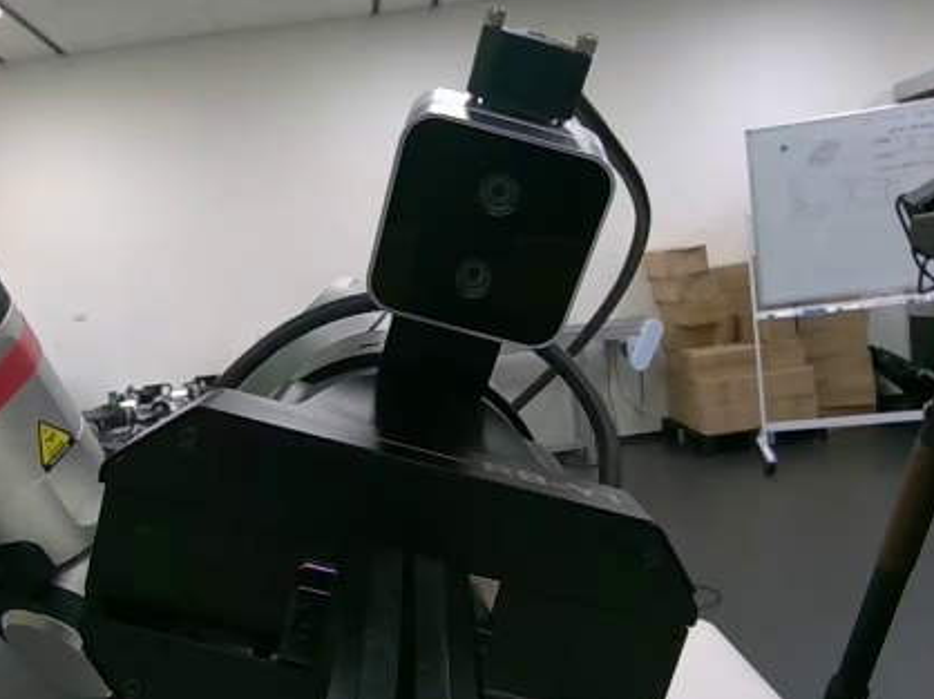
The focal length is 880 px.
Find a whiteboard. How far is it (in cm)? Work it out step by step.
Location: (821, 211)
Edge pixels: (847, 115), (867, 294)
Span in the image = sqrt((867 - 847)^2 + (294 - 115)^2) = 180 px
Physical span: about 83.5 cm
Depth = focal length * physical span / span in the image = 880 * 83.5 / 180 = 408.2 cm
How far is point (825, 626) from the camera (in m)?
2.64
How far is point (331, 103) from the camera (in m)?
4.77
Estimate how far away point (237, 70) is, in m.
4.75
